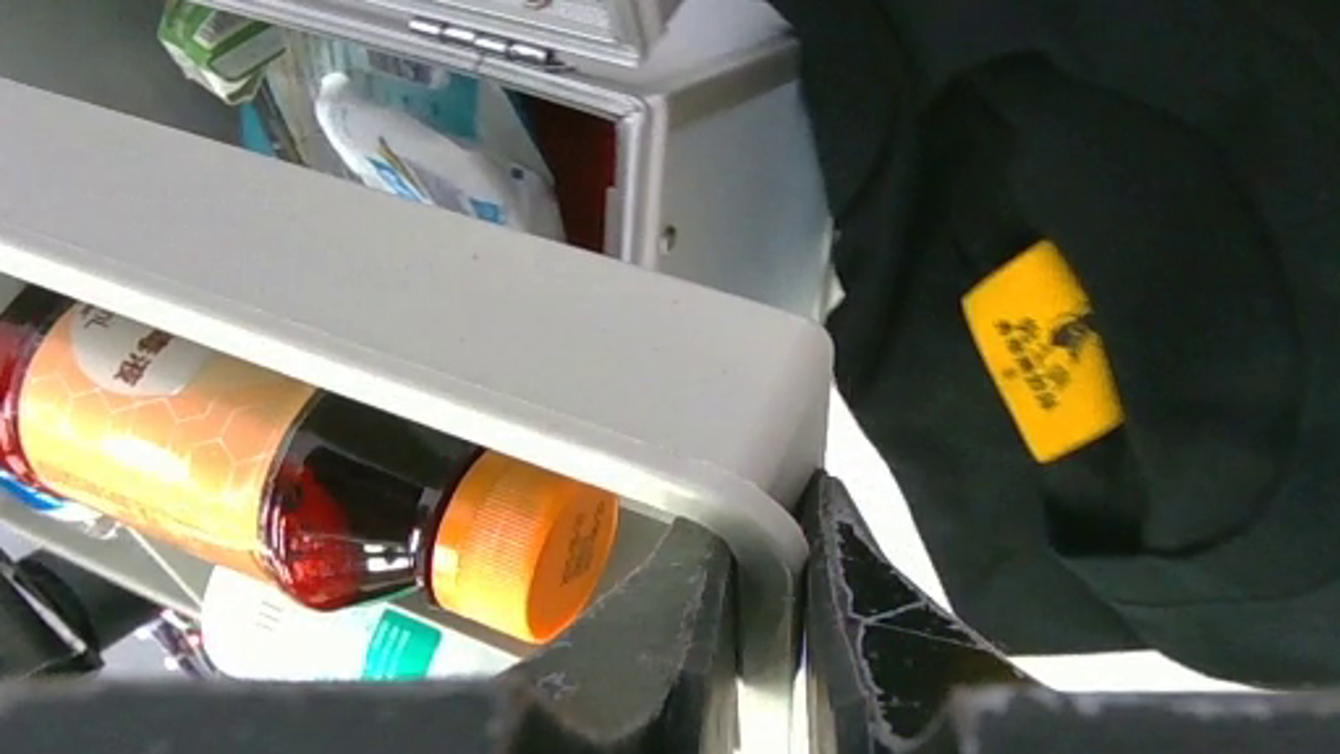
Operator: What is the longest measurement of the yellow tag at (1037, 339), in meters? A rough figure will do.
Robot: 0.05 m
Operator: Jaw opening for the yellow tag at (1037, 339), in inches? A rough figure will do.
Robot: 1 in
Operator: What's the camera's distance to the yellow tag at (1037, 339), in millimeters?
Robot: 247 mm
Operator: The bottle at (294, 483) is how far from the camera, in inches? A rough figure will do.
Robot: 6 in
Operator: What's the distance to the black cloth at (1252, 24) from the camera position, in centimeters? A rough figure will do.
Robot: 21 cm
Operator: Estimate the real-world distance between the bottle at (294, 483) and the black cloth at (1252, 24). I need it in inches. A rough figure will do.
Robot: 8 in
